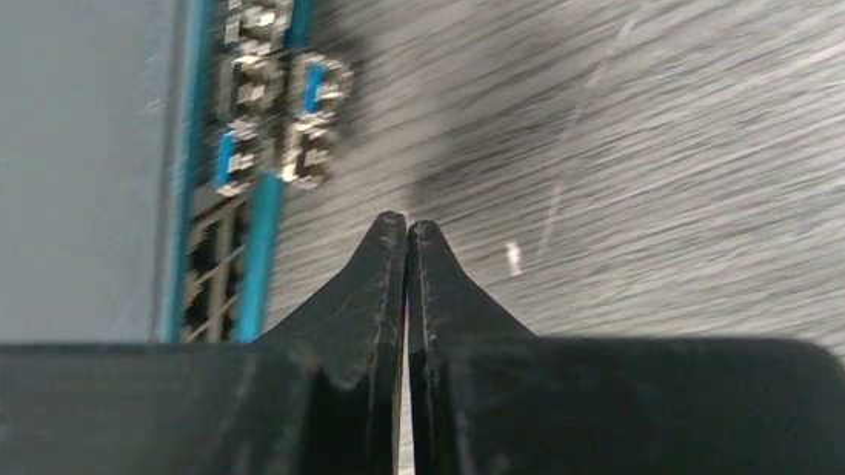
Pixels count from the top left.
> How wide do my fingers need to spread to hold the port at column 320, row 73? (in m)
Best guess: 0.013 m.
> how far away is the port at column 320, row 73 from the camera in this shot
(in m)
0.135 m or so.
